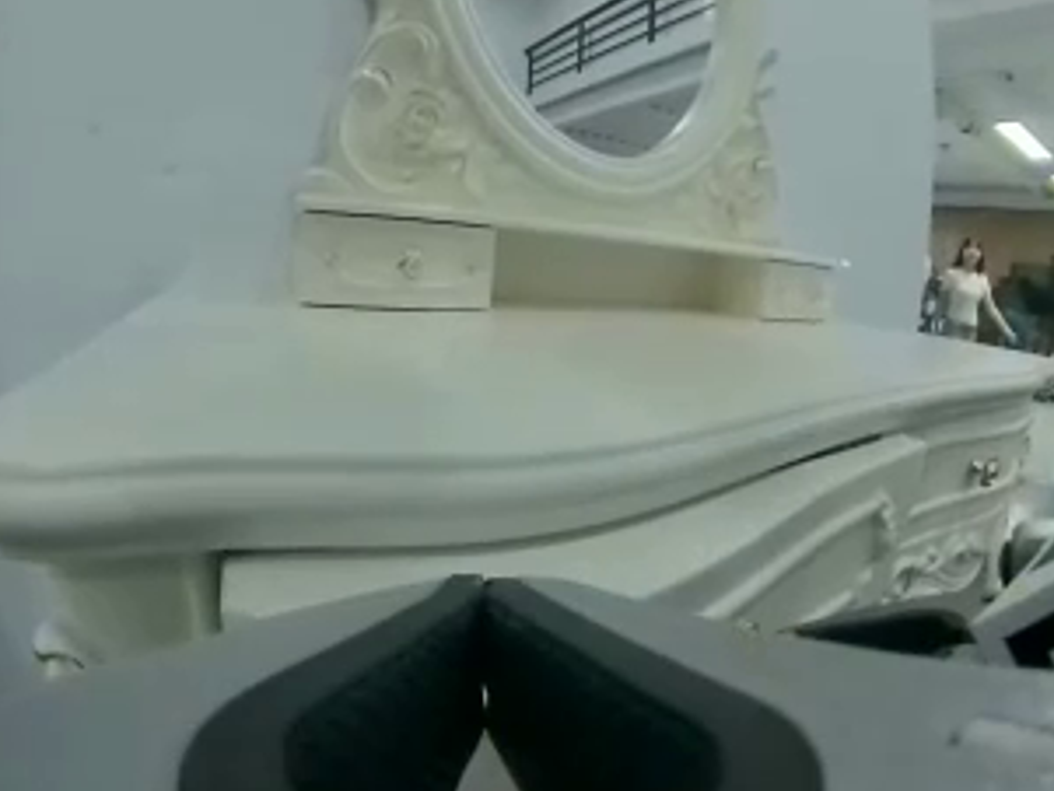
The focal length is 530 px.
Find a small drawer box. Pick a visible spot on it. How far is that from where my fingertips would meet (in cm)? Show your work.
Where the fingertips would meet: at (508, 572), depth ≈ 11.0 cm
Small drawer box: at (393, 257), depth ≈ 43.0 cm
Forward = object depth − fingertip depth = 43.0 − 11.0 = 32.0 cm
Right of the fingertips ≈ -7.2 cm
Down from the fingertips ≈ -11.3 cm
Straight-line distance = √(forward² + right² + down²) = √(32.0² + (-7.2)² + (-11.3)²) = 34.7 cm
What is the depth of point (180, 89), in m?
0.469
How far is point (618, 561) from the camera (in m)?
0.161
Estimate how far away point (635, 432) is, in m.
0.184
